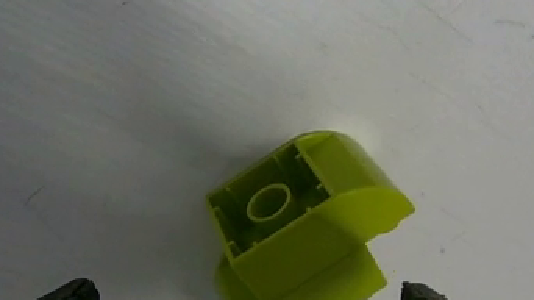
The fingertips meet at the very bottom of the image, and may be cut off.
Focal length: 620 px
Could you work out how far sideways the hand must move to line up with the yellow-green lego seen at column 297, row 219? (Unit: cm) right by 1.2cm
